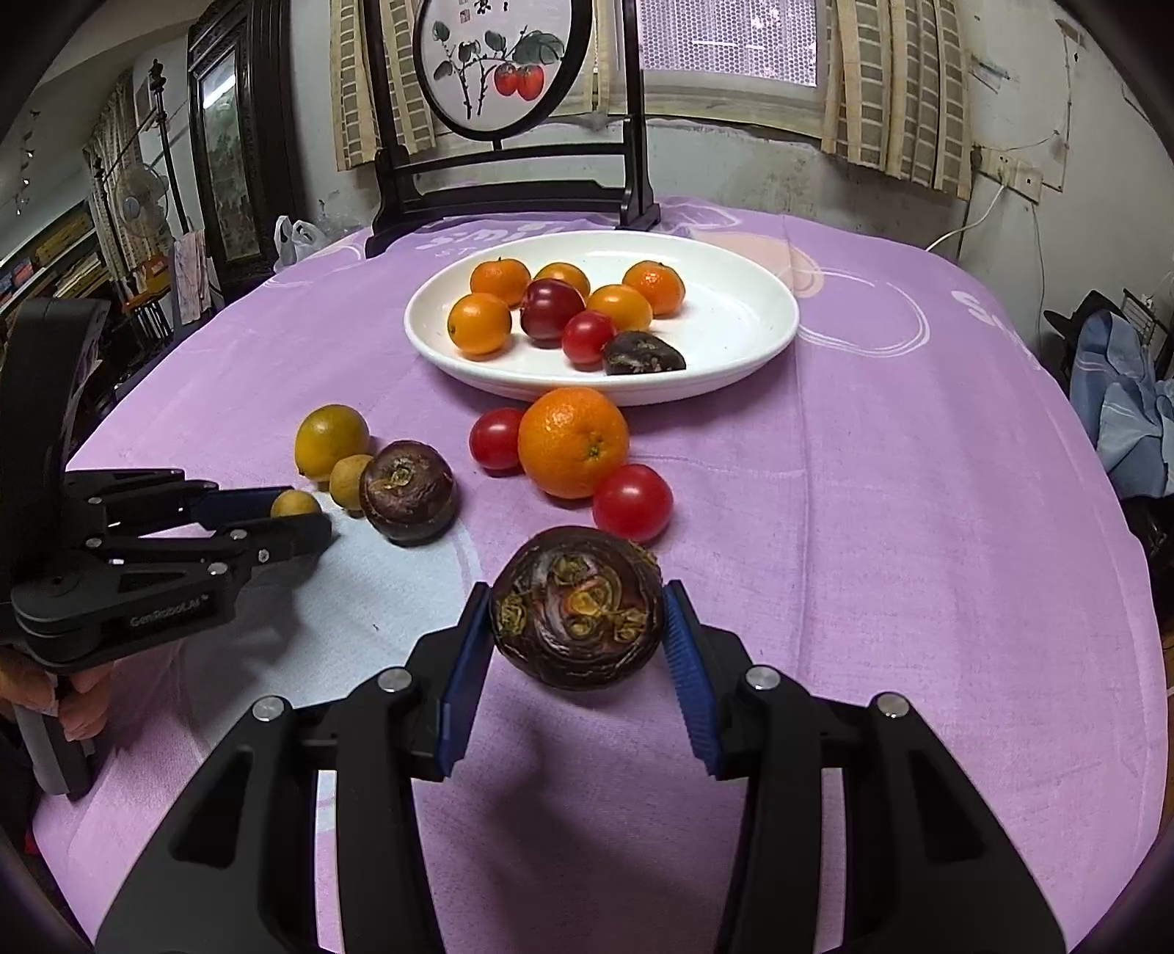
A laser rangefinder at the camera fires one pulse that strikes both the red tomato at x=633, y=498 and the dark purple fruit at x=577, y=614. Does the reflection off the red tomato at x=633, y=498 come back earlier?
no
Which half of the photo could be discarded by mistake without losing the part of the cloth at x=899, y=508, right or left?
left
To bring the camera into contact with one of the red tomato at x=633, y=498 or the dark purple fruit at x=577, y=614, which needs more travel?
the red tomato
